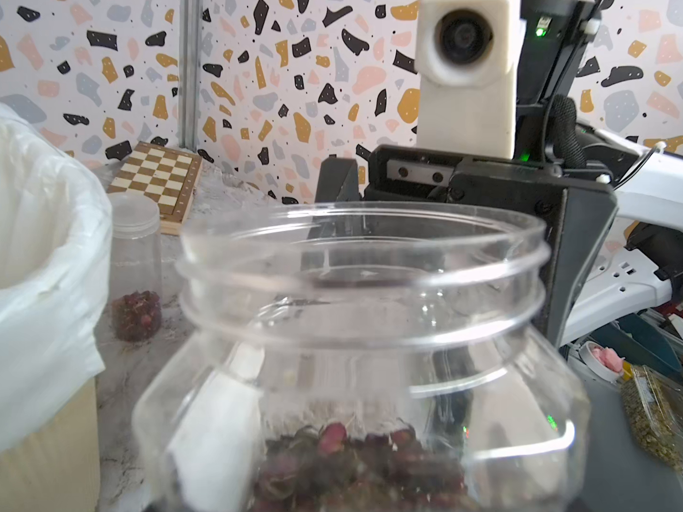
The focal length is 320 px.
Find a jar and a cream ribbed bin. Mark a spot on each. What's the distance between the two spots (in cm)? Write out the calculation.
Jar: pixel (134, 290), depth ≈ 35.5 cm
Cream ribbed bin: pixel (29, 488), depth ≈ 18.0 cm
Gap in the image plane ≈ 11.1 cm
Depth gap = 35.5 - 18.0 = 17.5 cm
Total distance = sqrt(gap in the image plane^2 + depth gap^2) = sqrt(11.1^2 + 17.5^2) = 20.7 cm
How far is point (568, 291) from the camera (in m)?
0.123
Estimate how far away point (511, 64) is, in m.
0.123
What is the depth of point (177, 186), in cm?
59.7
